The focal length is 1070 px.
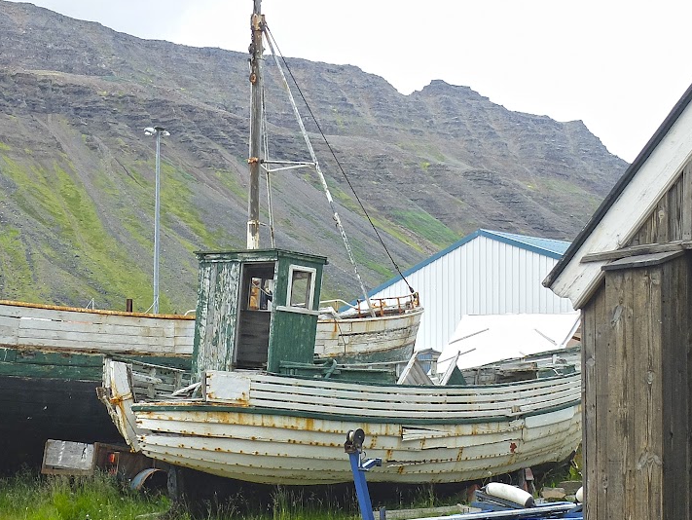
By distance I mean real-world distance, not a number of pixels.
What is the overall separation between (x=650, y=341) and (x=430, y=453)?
8.88 m

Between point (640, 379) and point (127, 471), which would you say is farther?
point (127, 471)

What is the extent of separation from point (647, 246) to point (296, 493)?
8.85 meters

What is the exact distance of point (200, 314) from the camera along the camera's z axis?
47.6 feet

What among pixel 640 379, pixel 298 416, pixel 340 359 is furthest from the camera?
pixel 340 359

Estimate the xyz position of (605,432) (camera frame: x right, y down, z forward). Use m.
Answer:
(1.31, 0.88, 5.53)

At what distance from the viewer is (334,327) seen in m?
19.0

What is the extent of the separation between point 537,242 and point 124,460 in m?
20.1

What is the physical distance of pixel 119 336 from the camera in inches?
669

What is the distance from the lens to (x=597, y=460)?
554 centimetres

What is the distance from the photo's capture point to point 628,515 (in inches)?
210

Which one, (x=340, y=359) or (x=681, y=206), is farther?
(x=340, y=359)

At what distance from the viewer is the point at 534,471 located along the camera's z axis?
17389 mm

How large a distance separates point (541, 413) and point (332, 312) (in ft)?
15.3

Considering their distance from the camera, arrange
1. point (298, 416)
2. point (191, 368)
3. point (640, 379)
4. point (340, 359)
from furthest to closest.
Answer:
1. point (340, 359)
2. point (191, 368)
3. point (298, 416)
4. point (640, 379)

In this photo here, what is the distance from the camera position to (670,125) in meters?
5.58

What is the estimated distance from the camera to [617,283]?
5589mm

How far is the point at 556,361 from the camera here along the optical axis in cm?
1871

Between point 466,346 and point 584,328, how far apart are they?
825 inches

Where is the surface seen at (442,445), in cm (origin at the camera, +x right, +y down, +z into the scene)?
(125, 243, 1409)

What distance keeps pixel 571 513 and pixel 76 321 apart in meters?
8.95

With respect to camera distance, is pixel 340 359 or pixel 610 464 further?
pixel 340 359

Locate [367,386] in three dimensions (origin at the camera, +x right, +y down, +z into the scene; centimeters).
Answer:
(26, 156, 1324)
